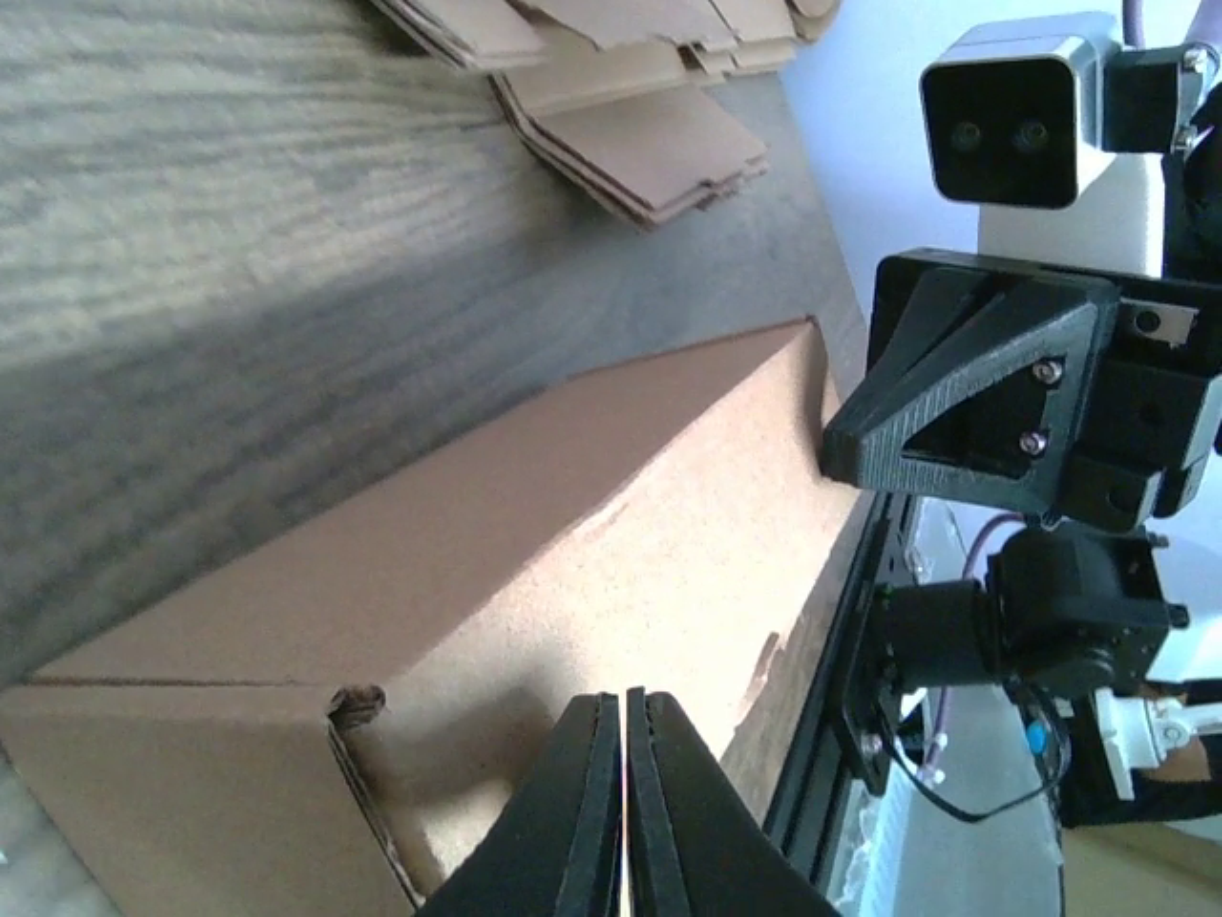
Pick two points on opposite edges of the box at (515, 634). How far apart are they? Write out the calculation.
Physical size ≈ 16.7 cm
Edges: (85, 863), (817, 475)
Apparent size = √((817 − 85)² + (863 − 475)²) = 828 px
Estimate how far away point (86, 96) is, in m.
0.156
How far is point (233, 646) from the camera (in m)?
0.108
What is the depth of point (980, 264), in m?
0.223
